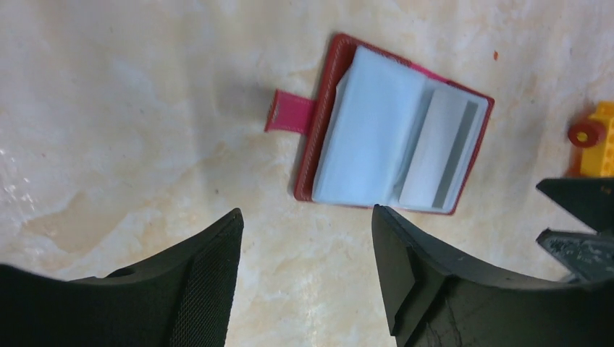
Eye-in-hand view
To grasp the red cover at (344, 45), the jaws have to slide right.
The red cover at (344, 45) appears at a camera distance of 18 cm.
